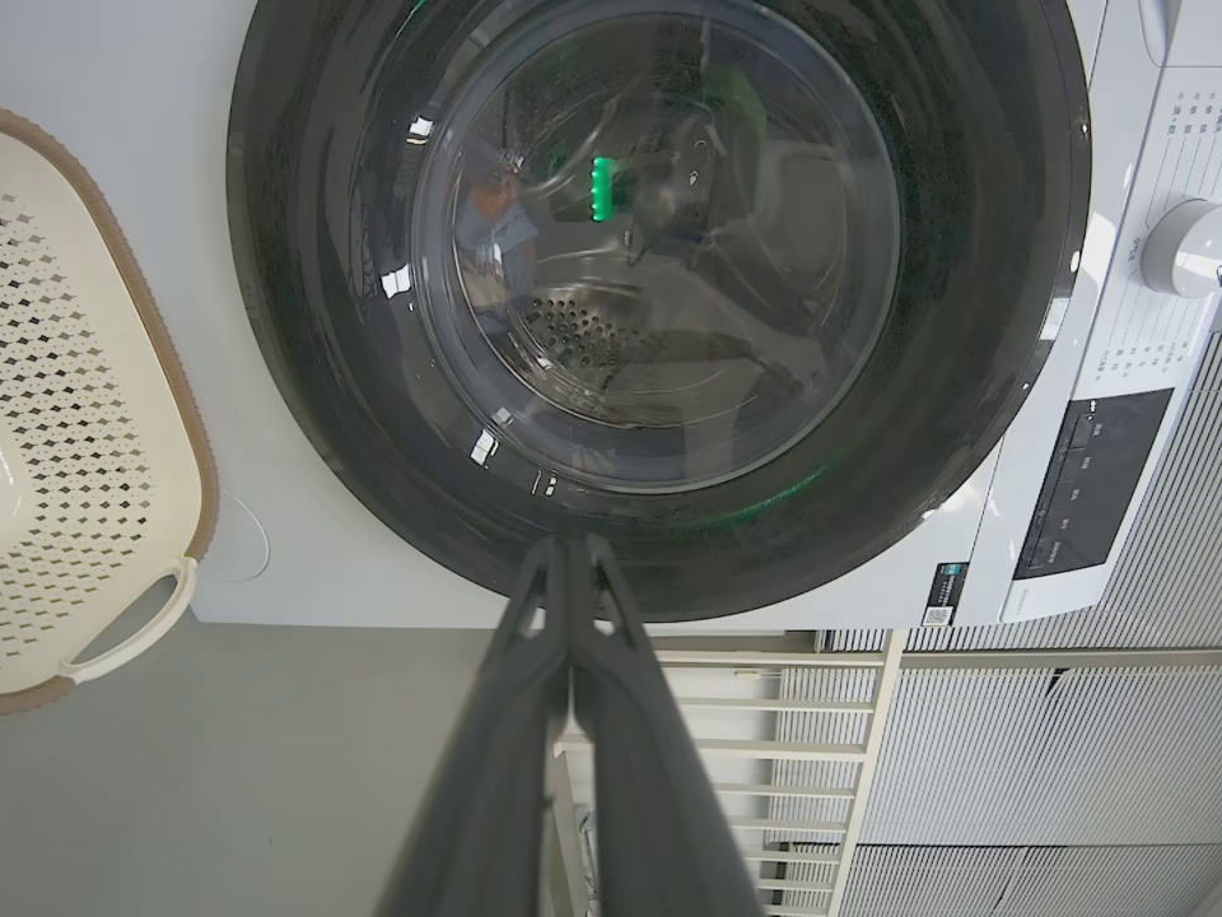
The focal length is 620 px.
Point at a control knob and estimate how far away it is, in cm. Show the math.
Position in the image: (1193, 245)
Edge pixels: (1182, 297), (1206, 200)
Size in pixels = sqrt((1206 - 1182)^2 + (297 - 200)^2) = 100 px
Actual size ≈ 5.3 cm
Distance from the camera = focal length * actual size / size in pixels = 620 * 5.3 / 100 = 32.9 cm
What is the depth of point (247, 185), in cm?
33.7
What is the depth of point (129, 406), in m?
0.42
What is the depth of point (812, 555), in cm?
40.3
